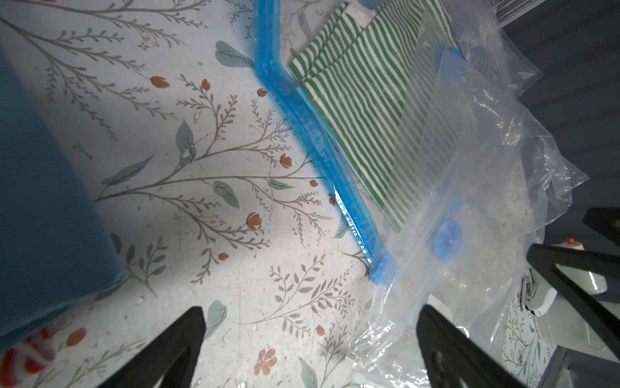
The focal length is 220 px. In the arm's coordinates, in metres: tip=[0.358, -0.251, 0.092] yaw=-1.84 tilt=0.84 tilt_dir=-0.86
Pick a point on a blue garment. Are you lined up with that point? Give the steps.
Blue garment: at (59, 262)
Spot straight below the gripper: (255, 287)
Offset right in the image ≈ -0.090 m
Offset up in the image ≈ 0.023 m
Image right, in the arm's axes = (cos(yaw), sin(yaw)) = (cos(-1.84), sin(-1.84)) = (-0.266, -0.964)
Image up, in the arm's axes = (-sin(yaw), cos(yaw)) = (0.964, -0.266)
Move = offset right × image right + offset up × image up = -0.090 × (-0.266, -0.964) + 0.023 × (0.964, -0.266) = (0.046, 0.081) m
New position = tip + move = (0.358, -0.251) + (0.046, 0.081) = (0.404, -0.170) m
Length of the move = √(0.046² + 0.081²) = 0.093 m
Lined up (within 0.02 m)? 0.093 ≥ 0.02, so no
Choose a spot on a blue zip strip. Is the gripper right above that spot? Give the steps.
Blue zip strip: at (313, 131)
Spot straight below the gripper: (255, 287)
Offset right in the image ≈ 0.041 m
Offset up in the image ≈ 0.118 m
Image right, in the arm's axes = (cos(yaw), sin(yaw)) = (cos(-1.84), sin(-1.84)) = (-0.266, -0.964)
Image up, in the arm's axes = (-sin(yaw), cos(yaw)) = (0.964, -0.266)
Move = offset right × image right + offset up × image up = 0.041 × (-0.266, -0.964) + 0.118 × (0.964, -0.266) = (0.103, -0.071) m
New position = tip + move = (0.358, -0.251) + (0.103, -0.071) = (0.461, -0.322) m
Length of the move = √(0.103² + (-0.071)²) = 0.125 m
Lined up (within 0.02 m)? 0.125 ≥ 0.02, so no
